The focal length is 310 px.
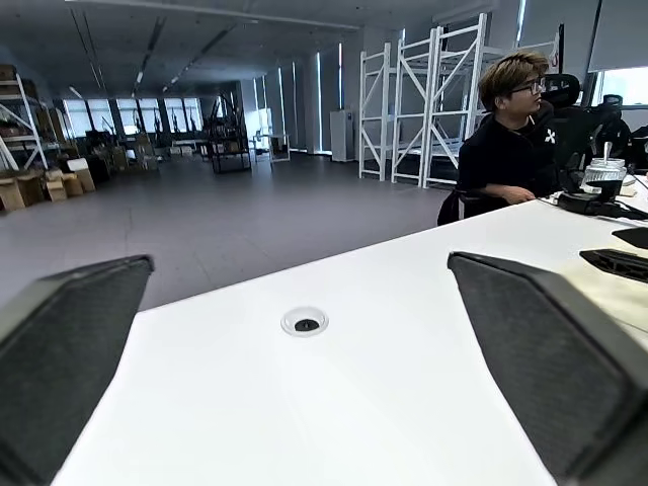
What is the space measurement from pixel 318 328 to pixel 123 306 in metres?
0.339

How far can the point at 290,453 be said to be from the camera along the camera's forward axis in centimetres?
24.6

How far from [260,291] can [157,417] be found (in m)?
0.249

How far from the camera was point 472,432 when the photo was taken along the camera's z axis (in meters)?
0.255

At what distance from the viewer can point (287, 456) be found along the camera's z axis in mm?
243

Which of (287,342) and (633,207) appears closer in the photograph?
(287,342)

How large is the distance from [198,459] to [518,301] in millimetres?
274

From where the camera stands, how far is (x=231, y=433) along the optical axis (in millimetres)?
265

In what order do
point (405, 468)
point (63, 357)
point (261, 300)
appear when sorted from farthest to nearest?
point (261, 300) → point (405, 468) → point (63, 357)

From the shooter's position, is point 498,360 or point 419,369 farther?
point 419,369

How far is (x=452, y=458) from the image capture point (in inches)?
9.25

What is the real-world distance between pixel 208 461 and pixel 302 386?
0.339 ft

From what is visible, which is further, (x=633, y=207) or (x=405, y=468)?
(x=633, y=207)

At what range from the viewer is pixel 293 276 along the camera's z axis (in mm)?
556

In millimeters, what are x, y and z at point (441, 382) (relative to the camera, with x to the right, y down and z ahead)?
(120, 126, 309)

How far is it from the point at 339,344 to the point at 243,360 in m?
0.115

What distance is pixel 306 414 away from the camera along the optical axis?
0.280 metres

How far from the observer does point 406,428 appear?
261mm

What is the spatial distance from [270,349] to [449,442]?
20.9 centimetres

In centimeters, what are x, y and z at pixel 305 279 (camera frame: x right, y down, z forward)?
(-3.1, 4.1, 54.2)

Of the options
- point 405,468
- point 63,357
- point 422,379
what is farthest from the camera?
point 422,379

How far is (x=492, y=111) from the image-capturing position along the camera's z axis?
1.274 meters

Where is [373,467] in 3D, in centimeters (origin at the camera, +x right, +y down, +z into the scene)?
(3.8, 15.9, 23.2)
